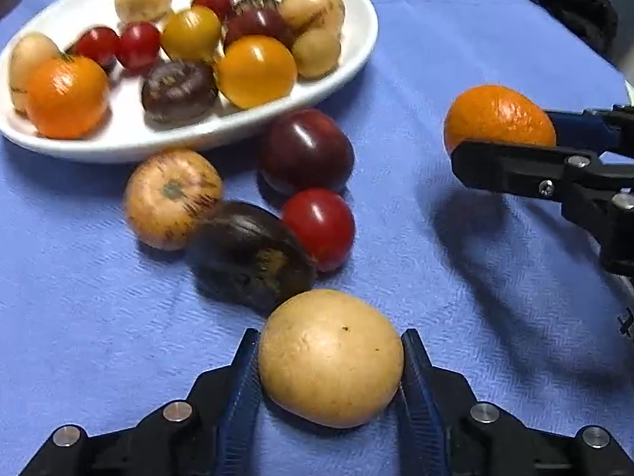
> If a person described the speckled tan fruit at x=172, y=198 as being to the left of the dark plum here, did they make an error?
no
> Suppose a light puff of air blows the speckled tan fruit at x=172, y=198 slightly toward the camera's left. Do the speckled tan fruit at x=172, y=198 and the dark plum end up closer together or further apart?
further apart
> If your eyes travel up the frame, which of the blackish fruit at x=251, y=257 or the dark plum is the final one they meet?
the dark plum
